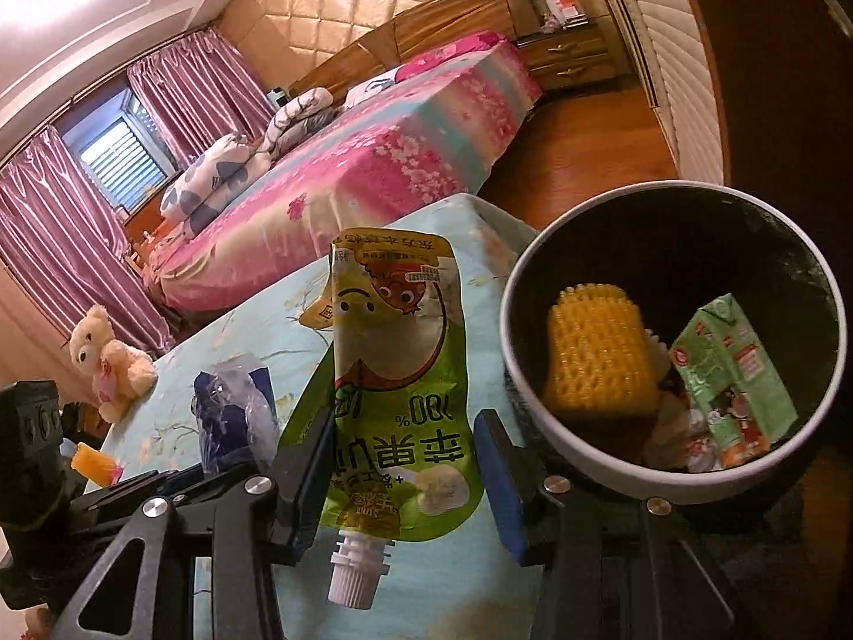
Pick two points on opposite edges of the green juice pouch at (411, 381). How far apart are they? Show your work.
Actual size: about 4.4 cm
Opposite edges: (335, 390), (465, 376)
Size in the image = sqrt((465 - 335)^2 + (390 - 376)^2) = 131 px
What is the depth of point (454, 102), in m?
1.05
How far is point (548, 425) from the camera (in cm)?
12.9
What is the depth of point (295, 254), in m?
0.85
